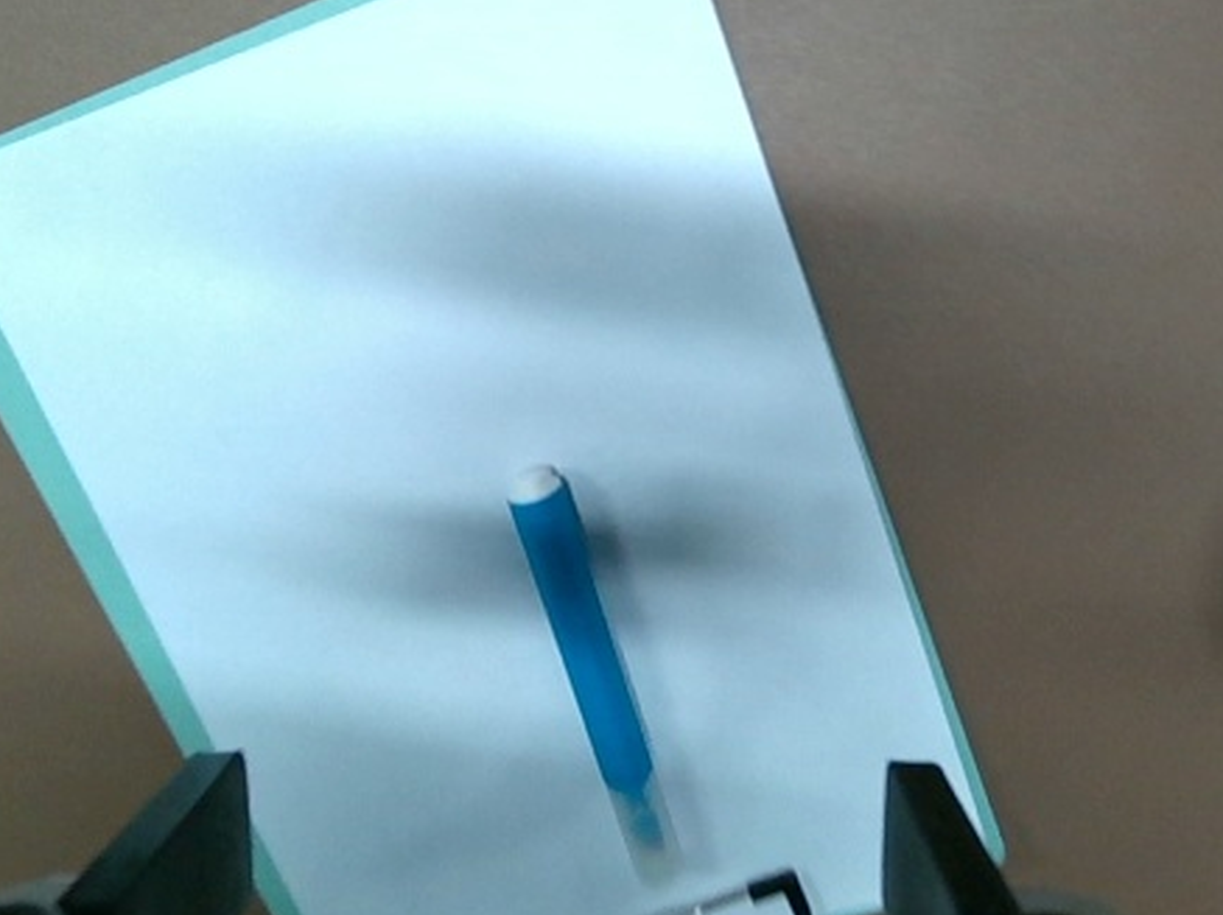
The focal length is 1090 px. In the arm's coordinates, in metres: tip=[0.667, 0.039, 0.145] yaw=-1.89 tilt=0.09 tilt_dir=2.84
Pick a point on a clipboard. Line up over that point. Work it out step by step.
Clipboard: pixel (446, 233)
Spot straight below the gripper: (602, 498)
Gap right in the picture ≈ -0.040 m
Gap up in the picture ≈ 0.075 m
Picture right, in the arm's axes = (cos(yaw), sin(yaw)) = (cos(-1.89), sin(-1.89)) = (-0.314, -0.949)
Picture up, in the arm's axes = (-sin(yaw), cos(yaw)) = (0.949, -0.314)
Move = gap right × picture right + gap up × picture up = -0.040 × (-0.314, -0.949) + 0.075 × (0.949, -0.314) = (0.084, 0.014) m
New position = tip + move = (0.667, 0.039) + (0.084, 0.014) = (0.751, 0.053) m
Distance to move = √(0.084² + 0.014²) = 0.085 m
Lined up to begin with (within 0.02 m)? 0.085 ≥ 0.02, so no
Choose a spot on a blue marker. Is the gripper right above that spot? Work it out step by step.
Blue marker: pixel (544, 513)
Spot straight below the gripper: (602, 498)
Gap right in the picture ≈ -0.015 m
Gap up in the picture ≈ 0.000 m
Picture right, in the arm's axes = (cos(yaw), sin(yaw)) = (cos(-1.89), sin(-1.89)) = (-0.314, -0.949)
Picture up, in the arm's axes = (-sin(yaw), cos(yaw)) = (0.949, -0.314)
Move = gap right × picture right + gap up × picture up = -0.015 × (-0.314, -0.949) + 0.000 × (0.949, -0.314) = (0.005, 0.014) m
New position = tip + move = (0.667, 0.039) + (0.005, 0.014) = (0.672, 0.053) m
Distance to move = √(0.005² + 0.014²) = 0.015 m
Lined up (within 0.02 m)? 0.015 < 0.02, so yes
